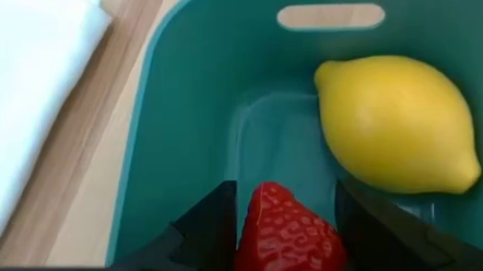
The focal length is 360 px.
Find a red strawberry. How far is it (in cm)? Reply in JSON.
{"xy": [289, 247], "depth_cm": 8.7}
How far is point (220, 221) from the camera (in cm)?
7.5
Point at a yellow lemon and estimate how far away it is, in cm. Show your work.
Position in the image: (398, 125)
Opposite edges: (324, 134), (472, 119)
Size in pixels = √((472 - 324)² + (134 - 119)²) = 149 px
True size ≈ 4.4 cm
Depth = focal length × true size / size in pixels = 360 × 4.4 / 149 = 10.6 cm
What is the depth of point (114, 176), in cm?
16.0
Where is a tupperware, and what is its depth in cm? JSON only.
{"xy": [175, 79], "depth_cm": 11.5}
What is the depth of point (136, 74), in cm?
17.3
